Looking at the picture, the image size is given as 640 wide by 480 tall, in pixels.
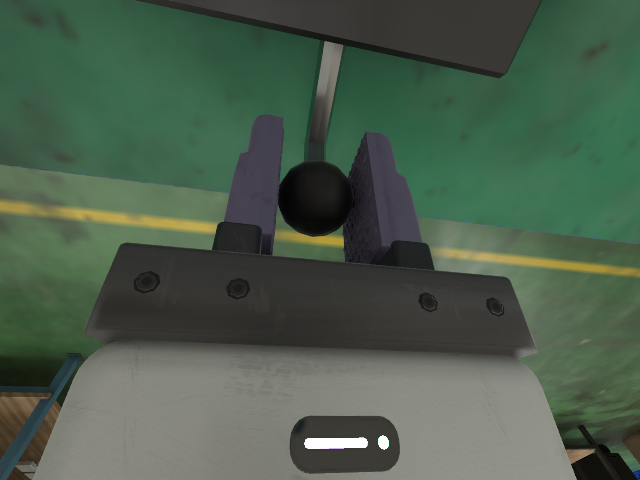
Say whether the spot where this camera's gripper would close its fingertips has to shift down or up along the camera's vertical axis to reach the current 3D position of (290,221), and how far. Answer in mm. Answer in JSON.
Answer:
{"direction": "down", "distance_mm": 26}

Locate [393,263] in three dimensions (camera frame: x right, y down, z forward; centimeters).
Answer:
(2.0, 0.7, 8.3)

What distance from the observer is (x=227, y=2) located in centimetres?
9.9

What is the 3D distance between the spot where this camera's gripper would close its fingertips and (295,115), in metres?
0.067

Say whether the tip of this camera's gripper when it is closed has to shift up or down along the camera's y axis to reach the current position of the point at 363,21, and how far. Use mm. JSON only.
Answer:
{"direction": "up", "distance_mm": 43}

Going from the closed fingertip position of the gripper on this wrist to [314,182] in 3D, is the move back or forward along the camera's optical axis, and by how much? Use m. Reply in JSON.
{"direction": "back", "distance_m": 0.024}

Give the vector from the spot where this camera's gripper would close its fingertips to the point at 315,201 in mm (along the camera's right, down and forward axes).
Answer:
(0, 20, -25)

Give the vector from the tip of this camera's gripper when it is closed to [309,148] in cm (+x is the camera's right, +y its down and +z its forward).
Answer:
(-0.3, -0.7, 0.4)

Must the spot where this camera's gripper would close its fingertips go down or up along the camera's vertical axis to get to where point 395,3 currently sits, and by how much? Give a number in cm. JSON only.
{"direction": "up", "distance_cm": 4.7}

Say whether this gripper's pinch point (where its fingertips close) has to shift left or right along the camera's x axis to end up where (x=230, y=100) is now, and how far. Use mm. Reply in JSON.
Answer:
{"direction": "left", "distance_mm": 50}

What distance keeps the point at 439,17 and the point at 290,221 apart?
0.292ft

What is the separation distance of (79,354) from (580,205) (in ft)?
7.237

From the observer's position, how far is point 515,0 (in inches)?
4.08

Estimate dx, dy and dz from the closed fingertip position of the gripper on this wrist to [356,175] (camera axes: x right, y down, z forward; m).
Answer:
(0.016, 0.008, -0.009)

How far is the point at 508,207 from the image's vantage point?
230mm

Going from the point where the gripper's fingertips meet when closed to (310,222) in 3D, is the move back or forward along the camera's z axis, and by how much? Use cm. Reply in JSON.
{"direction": "back", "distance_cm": 2.1}

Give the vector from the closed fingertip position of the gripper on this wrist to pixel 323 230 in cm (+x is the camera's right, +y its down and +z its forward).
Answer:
(0.3, 3.0, -1.7)

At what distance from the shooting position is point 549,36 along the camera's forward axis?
0.535 ft

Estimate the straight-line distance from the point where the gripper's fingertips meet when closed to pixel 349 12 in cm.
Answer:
5.2
